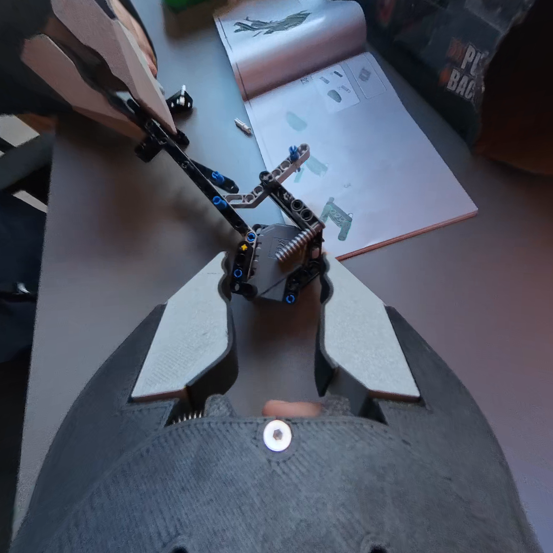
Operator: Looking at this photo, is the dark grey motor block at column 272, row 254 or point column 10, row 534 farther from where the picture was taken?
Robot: point column 10, row 534
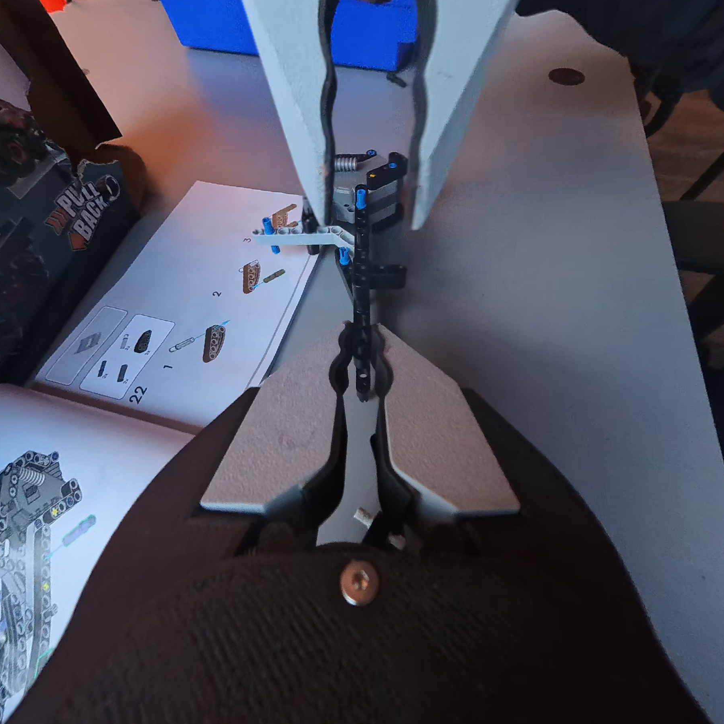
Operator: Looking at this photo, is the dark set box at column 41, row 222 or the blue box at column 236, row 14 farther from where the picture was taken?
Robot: the blue box
